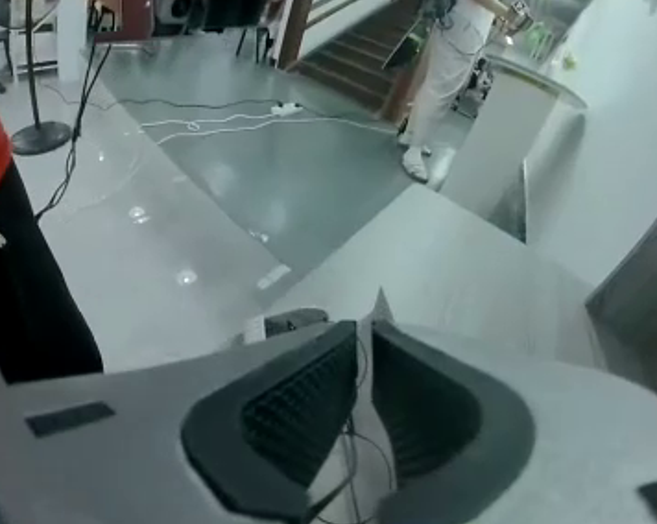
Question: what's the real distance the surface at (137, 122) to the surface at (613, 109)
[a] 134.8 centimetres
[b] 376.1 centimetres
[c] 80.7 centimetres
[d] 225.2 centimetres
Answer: d

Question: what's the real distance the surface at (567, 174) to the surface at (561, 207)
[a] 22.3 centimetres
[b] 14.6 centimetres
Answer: a

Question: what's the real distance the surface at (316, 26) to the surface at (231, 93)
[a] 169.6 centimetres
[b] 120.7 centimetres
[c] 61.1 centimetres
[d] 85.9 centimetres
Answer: a

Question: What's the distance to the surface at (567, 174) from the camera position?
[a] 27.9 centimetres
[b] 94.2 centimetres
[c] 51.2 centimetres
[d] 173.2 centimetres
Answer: b

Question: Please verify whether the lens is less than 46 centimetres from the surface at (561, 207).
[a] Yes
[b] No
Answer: b

